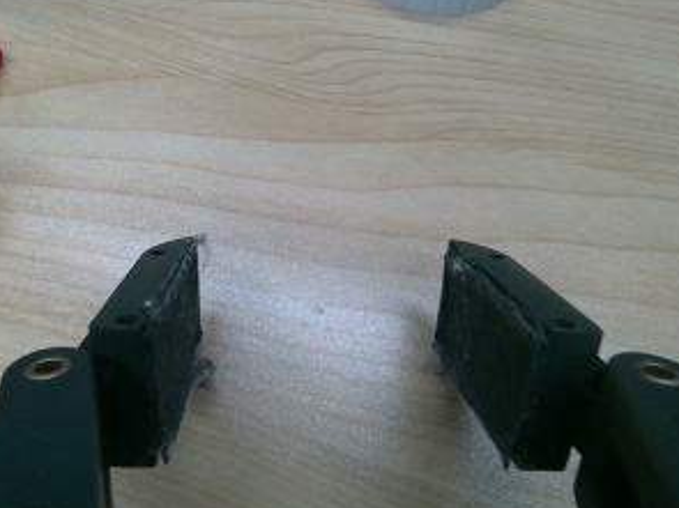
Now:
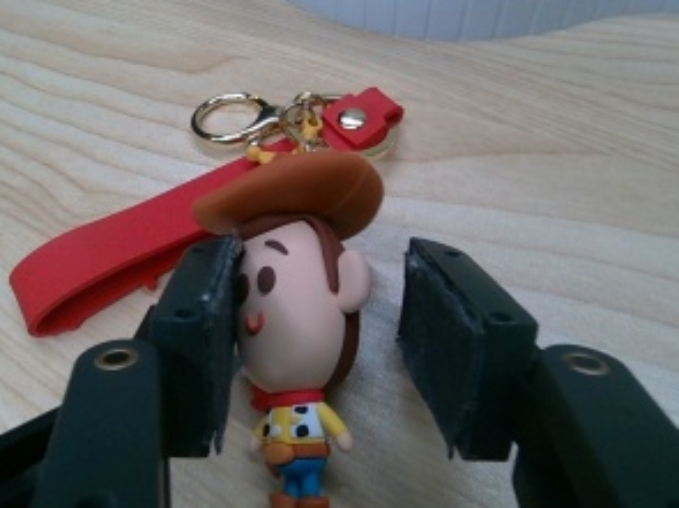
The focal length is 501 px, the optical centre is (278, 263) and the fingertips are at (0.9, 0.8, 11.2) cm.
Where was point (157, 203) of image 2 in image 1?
out of view
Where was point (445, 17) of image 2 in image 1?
out of view
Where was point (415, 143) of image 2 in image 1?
[16, 79]
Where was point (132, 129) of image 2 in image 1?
out of view
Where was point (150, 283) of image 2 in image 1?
out of view
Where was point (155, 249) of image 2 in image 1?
out of view
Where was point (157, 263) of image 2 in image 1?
out of view
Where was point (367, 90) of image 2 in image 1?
out of view
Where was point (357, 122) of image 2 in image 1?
out of view
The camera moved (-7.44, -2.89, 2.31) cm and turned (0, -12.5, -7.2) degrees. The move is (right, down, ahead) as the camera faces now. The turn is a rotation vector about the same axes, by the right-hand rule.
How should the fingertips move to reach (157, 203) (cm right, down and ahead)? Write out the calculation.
Same point in image 1: out of view, so can't triangulate
Estimated depth ≈ 12.7 cm
Right of the camera = (x − centre x) × depth / focal length = (157 − 278) × 12.7 / 501 = -3.1 cm
Down from the camera = (y − centre y) × depth / focal length = (203 − 263) × 12.7 / 501 = -1.5 cm
From the fingertips = (right, down, depth) − fingertips = (-3.1, -1.5, 12.7) − (0.9, 0.8, 11.2) = (-4.0, -2.3, 1.5) cm
Would closing now pinch that exact spot? no
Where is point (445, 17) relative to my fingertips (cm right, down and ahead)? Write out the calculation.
Same point in image 1: out of view, so can't triangulate
Estimated depth ≈ 15.1 cm
Right of the camera = (x − centre x) × depth / focal length = (445 − 278) × 15.1 / 501 = 5.0 cm
Down from the camera = (y − centre y) × depth / focal length = (17 − 263) × 15.1 / 501 = -7.4 cm
From the fingertips = (right, down, depth) − fingertips = (5.0, -7.4, 15.1) − (0.9, 0.8, 11.2) = (4.1, -8.2, 3.9) cm
Would closing now pinch that exact spot? no
